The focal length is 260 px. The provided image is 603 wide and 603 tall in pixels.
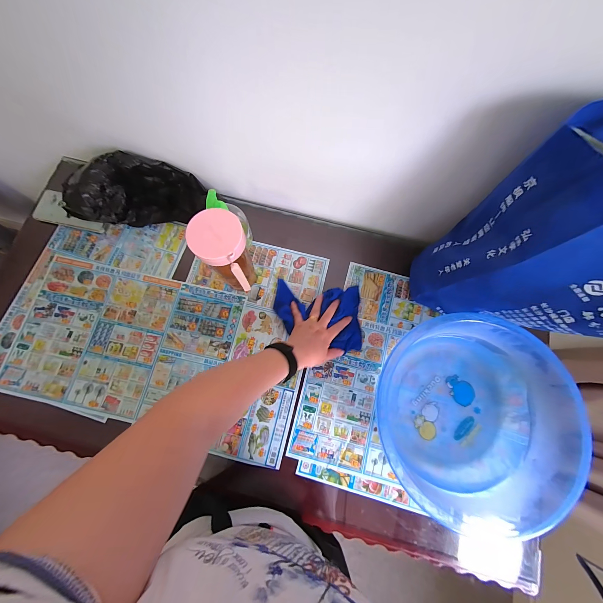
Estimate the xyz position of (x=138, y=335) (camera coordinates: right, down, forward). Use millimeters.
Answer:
(-341, 70, 550)

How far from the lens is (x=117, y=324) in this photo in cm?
55.7

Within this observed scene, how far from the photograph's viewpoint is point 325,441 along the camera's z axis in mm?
504

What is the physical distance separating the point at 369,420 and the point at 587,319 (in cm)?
35.8

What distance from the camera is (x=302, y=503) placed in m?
0.51

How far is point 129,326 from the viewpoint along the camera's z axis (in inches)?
21.88

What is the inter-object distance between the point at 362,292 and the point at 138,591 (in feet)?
1.69

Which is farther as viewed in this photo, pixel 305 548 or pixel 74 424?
pixel 74 424

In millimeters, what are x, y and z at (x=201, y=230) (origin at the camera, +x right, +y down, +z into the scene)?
(-146, -104, 385)

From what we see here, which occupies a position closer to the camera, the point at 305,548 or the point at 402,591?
the point at 305,548

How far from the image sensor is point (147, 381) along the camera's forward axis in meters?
0.53

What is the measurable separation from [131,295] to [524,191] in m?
0.70

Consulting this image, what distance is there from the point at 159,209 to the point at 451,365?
73.6 cm

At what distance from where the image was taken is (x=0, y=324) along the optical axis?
0.56m

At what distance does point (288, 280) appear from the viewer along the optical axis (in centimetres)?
58.2

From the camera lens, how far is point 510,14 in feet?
2.47

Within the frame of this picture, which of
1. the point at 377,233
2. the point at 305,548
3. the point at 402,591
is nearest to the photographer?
the point at 305,548

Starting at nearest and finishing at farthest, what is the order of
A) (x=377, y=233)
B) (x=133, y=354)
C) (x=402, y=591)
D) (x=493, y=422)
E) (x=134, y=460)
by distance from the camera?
1. (x=134, y=460)
2. (x=493, y=422)
3. (x=133, y=354)
4. (x=377, y=233)
5. (x=402, y=591)

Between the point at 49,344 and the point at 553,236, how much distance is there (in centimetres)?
86.7

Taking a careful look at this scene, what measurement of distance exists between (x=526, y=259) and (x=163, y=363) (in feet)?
2.05

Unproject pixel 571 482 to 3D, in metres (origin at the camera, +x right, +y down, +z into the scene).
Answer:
(0.409, 0.274, 0.398)

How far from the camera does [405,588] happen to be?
3.421ft

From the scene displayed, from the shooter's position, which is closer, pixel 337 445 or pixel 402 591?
pixel 337 445
